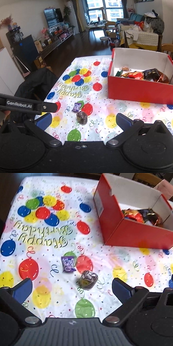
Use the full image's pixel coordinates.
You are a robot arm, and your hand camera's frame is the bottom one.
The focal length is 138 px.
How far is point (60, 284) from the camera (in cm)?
27.7
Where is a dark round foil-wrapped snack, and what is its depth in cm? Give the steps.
Position in the image: (88, 279)
Edges: (83, 289), (92, 271)
Apparent size = √((92 − 83)² + (289 − 271)²) = 20 px
Actual size ≈ 4.1 cm
Depth = focal length × actual size / apparent size = 138 × 4.1 / 20 = 28.3 cm
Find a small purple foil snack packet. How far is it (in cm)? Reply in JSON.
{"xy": [68, 264], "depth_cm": 29.8}
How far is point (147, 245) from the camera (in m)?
0.374
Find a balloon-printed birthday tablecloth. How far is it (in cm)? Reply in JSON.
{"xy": [110, 256], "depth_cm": 34.0}
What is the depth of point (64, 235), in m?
0.347
